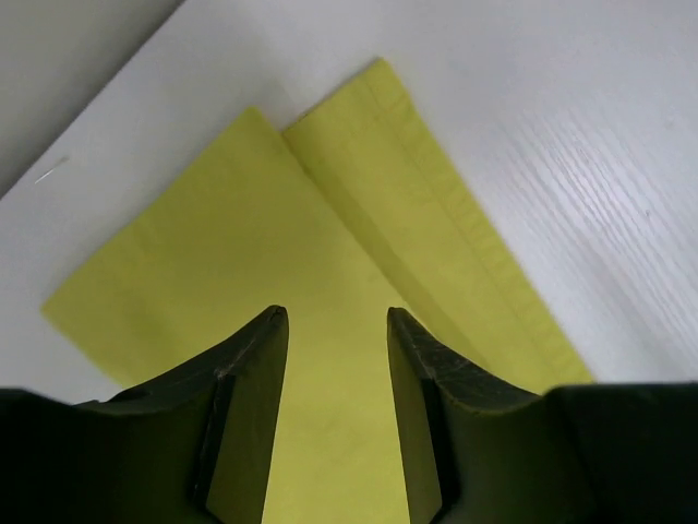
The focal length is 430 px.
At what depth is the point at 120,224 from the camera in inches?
8.85

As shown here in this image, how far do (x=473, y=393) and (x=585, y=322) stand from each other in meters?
0.160

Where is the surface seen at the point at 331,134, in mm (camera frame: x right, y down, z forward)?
(-10, -61, 195)

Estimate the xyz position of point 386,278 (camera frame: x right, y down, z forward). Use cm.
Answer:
(1.7, 0.5, 21.1)

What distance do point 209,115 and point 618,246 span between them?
199mm

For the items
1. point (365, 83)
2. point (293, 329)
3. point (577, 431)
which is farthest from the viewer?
point (293, 329)

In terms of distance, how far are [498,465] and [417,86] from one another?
0.559 feet

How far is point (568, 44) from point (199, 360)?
0.183 metres

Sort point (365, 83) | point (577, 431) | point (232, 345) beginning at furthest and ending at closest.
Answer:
point (365, 83), point (232, 345), point (577, 431)

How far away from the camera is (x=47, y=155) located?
219 millimetres

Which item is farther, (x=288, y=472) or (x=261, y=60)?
(x=288, y=472)

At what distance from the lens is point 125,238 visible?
22.6cm

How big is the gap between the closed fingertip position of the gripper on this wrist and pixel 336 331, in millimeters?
76

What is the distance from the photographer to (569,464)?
33 millimetres

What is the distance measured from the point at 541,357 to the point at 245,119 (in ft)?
0.604

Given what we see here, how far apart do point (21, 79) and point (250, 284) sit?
136mm

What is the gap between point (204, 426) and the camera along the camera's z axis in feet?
0.221

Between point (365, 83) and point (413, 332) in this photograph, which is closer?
point (413, 332)

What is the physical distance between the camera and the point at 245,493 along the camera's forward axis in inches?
3.62

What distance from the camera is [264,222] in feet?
0.695

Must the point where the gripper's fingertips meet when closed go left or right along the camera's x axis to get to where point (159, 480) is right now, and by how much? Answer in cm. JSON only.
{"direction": "left", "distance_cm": 2.0}

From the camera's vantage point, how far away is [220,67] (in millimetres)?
194

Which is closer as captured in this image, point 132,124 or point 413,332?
point 413,332

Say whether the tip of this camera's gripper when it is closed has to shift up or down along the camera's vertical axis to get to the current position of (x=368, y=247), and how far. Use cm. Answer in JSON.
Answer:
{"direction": "up", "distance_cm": 2.6}

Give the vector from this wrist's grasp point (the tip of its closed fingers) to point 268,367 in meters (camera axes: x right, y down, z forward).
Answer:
(-0.017, 0.011, -0.033)

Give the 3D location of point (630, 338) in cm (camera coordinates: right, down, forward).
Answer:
(13.4, 3.4, 20.3)

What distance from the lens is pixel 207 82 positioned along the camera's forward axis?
7.77 inches
